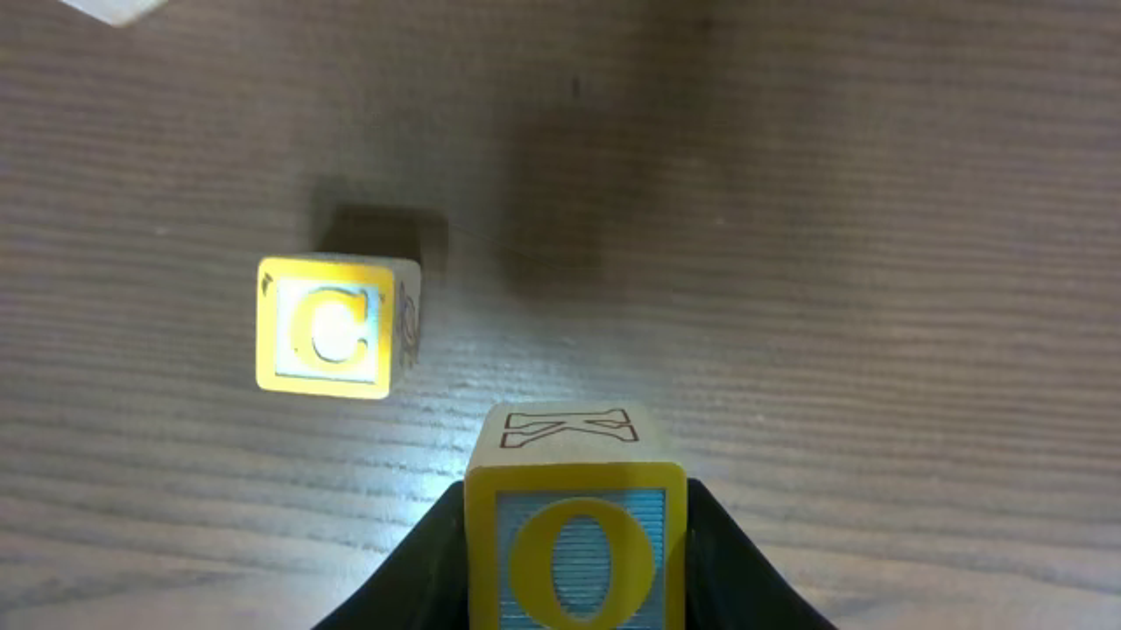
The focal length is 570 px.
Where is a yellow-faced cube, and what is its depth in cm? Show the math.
Position in the image: (337, 300)
Opposite edges: (334, 395), (340, 255)
Size in the image = √((340 - 334)² + (395 - 255)²) = 140 px
Real size ≈ 3.2 cm
Depth = focal length × real size / size in the image = 570 × 3.2 / 140 = 13.0 cm
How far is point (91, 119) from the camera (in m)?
0.146
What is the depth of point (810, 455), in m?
0.169
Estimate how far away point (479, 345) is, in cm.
15.9
